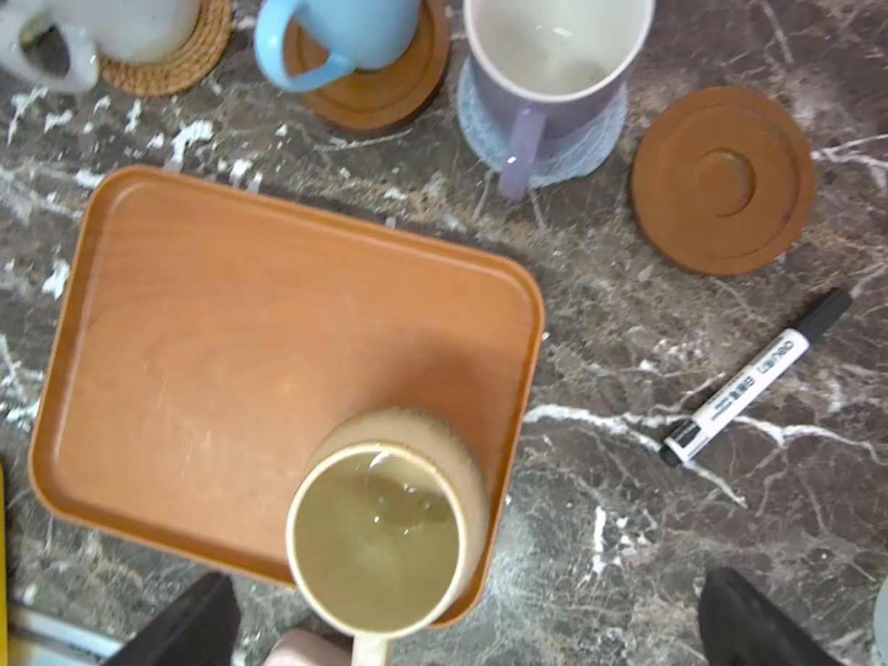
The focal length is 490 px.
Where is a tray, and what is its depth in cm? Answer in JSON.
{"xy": [225, 336], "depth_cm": 32.4}
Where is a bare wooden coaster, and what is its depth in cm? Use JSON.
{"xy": [722, 181], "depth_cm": 30.4}
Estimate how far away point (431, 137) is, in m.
0.323
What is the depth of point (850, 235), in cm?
30.6
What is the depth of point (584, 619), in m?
0.310
